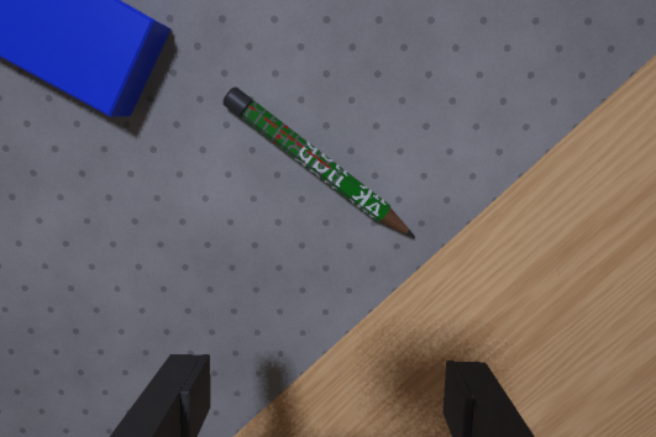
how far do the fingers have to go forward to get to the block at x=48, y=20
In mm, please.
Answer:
58 mm
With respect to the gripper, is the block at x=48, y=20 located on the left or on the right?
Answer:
left
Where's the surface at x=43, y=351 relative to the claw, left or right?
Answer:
left
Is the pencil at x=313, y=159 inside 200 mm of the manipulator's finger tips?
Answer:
yep
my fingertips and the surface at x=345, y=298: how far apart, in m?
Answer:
0.085 m
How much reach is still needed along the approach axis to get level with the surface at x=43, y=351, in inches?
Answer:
3.4 in
